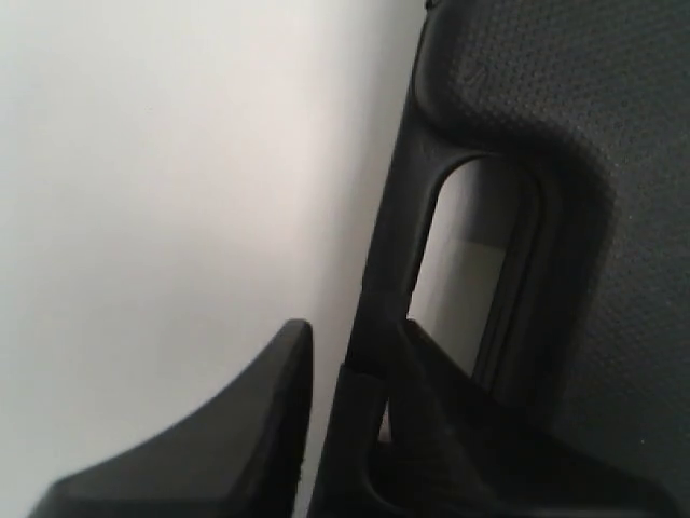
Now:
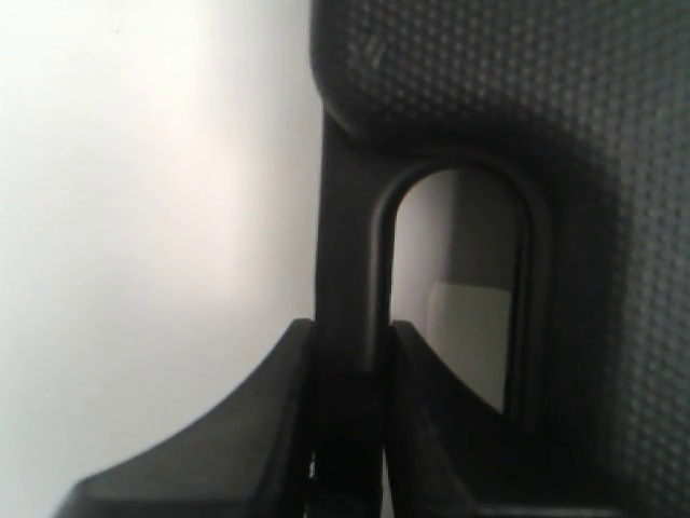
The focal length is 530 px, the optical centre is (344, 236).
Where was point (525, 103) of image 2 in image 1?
moved
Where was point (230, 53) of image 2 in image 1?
out of view
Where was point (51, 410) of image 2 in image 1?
out of view
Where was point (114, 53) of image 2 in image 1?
out of view
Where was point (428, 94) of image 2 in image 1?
moved
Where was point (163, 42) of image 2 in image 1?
out of view
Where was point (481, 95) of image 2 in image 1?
moved
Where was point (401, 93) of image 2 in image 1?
moved
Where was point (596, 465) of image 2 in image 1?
on the gripper
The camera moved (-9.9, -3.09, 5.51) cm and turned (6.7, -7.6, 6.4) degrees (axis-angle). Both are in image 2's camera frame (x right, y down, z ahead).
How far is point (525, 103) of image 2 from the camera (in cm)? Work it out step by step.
Match in image 1: it moved, so can't triangulate
Depth ≈ 6.9 cm
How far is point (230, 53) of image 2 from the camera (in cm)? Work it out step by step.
Match in image 1: out of view, so can't triangulate
Depth ≈ 13.8 cm
